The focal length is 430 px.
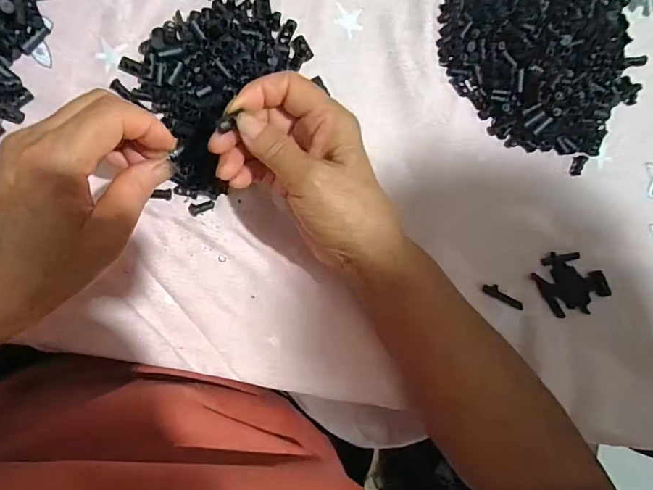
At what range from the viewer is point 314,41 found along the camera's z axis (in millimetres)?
342

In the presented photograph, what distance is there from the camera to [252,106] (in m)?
0.259

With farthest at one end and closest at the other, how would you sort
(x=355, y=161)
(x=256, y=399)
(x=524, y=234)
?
(x=524, y=234) > (x=256, y=399) > (x=355, y=161)

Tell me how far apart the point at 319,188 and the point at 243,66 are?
12.8 centimetres

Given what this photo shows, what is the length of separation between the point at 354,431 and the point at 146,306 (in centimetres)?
22.0

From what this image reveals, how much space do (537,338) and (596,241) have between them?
95mm

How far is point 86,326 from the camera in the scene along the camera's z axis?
295 millimetres

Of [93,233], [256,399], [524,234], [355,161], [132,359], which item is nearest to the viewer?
[93,233]

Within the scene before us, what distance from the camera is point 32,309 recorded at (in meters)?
0.198

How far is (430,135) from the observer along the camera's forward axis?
35.3 cm

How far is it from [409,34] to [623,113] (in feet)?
0.649

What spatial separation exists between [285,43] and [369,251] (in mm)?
189

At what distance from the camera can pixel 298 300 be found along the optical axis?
0.324 m

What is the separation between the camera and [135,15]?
1.031 ft

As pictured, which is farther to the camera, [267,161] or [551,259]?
[551,259]

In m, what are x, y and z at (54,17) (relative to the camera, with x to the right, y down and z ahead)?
(-0.202, -0.169, 0.301)

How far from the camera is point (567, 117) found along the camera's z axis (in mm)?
365

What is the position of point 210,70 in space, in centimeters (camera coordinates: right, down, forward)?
(-8.4, -12.6, 30.4)

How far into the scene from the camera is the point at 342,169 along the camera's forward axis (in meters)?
0.248

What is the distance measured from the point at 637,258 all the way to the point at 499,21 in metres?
0.225

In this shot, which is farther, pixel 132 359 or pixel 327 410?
pixel 327 410

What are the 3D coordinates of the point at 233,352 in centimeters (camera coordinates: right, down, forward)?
(-7.0, 8.0, 31.4)

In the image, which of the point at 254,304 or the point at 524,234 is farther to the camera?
the point at 524,234
